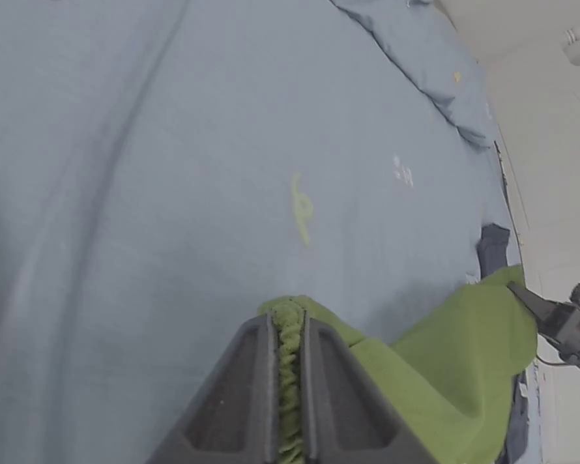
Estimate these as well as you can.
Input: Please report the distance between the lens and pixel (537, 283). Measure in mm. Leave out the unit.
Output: 860
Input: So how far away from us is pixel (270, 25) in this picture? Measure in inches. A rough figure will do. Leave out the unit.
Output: 10
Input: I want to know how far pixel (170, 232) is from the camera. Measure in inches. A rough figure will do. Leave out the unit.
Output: 7
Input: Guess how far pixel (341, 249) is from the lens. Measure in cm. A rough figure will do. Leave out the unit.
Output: 27
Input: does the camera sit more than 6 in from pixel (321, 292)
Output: yes
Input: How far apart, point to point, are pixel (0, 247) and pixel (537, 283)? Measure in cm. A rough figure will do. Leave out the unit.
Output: 112
